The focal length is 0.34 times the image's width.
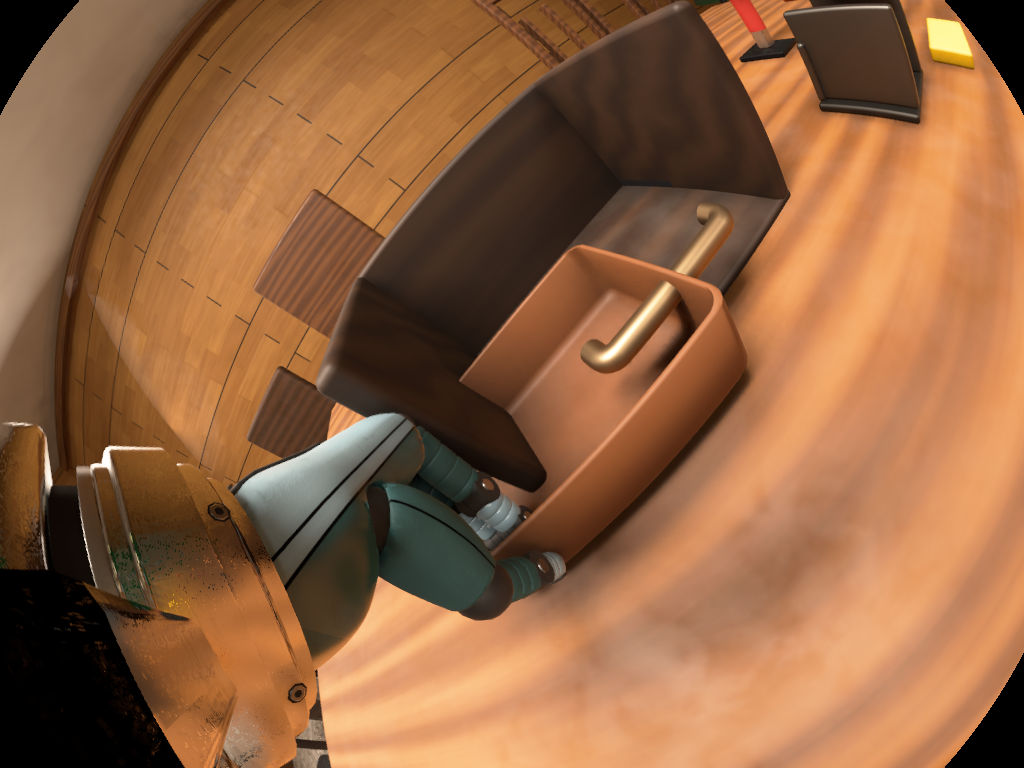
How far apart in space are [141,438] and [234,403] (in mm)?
1207

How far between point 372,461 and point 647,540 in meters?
0.114

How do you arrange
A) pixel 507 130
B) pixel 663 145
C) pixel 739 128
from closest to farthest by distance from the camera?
pixel 739 128, pixel 663 145, pixel 507 130

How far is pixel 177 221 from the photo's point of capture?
132.7 centimetres

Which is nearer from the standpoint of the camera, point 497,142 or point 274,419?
point 497,142

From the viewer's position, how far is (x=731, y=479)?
0.116 meters

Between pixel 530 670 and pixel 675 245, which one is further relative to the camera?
pixel 675 245

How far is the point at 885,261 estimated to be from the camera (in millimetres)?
87

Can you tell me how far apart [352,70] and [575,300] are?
239.1 centimetres

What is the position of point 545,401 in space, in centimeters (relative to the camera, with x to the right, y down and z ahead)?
(2.0, 1.0, 20.3)

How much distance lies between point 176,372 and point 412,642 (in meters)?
2.889

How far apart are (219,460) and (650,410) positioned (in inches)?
130.15

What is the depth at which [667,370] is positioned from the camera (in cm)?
10.3

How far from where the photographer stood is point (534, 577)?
101 mm

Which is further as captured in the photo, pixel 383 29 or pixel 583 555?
pixel 383 29

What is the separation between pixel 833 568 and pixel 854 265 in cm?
13.4

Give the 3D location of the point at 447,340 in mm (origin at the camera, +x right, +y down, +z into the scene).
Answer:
(-51, -35, 273)

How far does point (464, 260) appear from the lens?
0.267m

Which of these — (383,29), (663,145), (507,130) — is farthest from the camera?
(383,29)

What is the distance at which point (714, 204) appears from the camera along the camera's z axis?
126mm

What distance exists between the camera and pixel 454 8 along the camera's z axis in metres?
1.283

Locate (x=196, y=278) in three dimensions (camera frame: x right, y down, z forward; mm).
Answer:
(-2086, -698, 1559)

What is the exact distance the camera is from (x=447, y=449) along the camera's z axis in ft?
0.412
